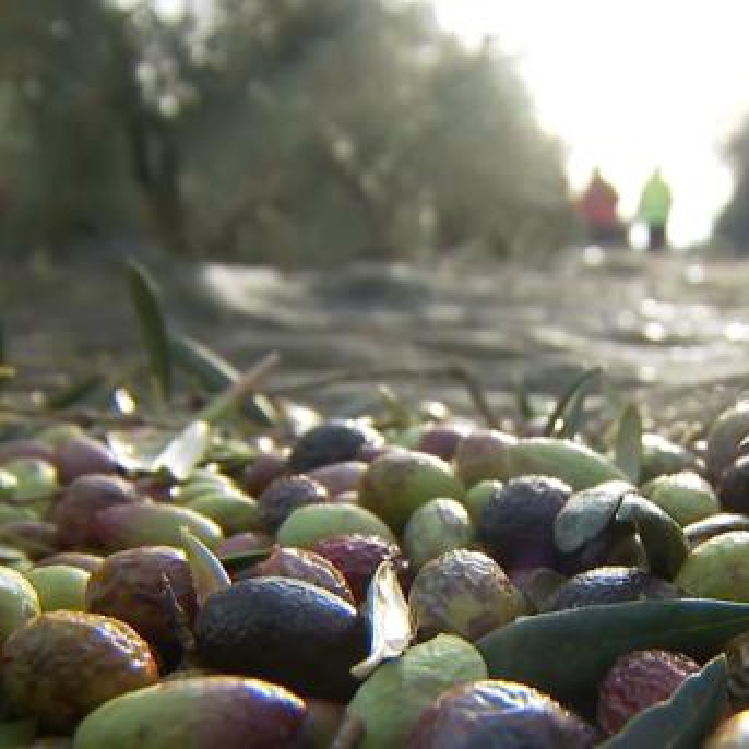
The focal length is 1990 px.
A grasp on the olive seen at (73,667) requires a jaw opening of about 1.5 cm.
Tip to tip, the olive seen at (73,667) measures about 2.1 cm.
The estimated distance from the olive seen at (73,667) to the olive leaf seen at (614,636) is 7.5 cm.
